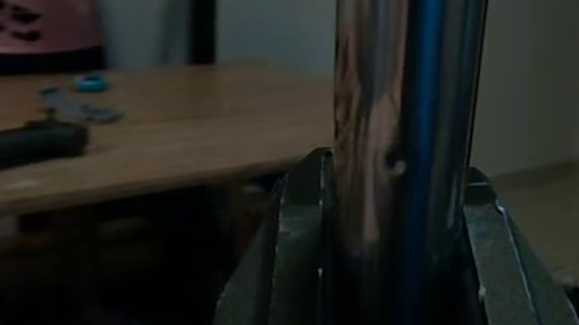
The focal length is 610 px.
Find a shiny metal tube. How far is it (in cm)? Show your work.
Pixel: (386, 239)
Edge pixels: (337, 88), (474, 93)
Apparent size = sqrt((474 - 337)**2 + (93 - 88)**2) = 137 px
Physical size ~ 1.6 cm
Distance = focal length * physical size / apparent size = 610 * 1.6 / 137 = 7.1 cm
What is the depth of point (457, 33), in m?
0.067
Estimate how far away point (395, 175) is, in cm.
7.0
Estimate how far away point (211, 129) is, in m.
0.844
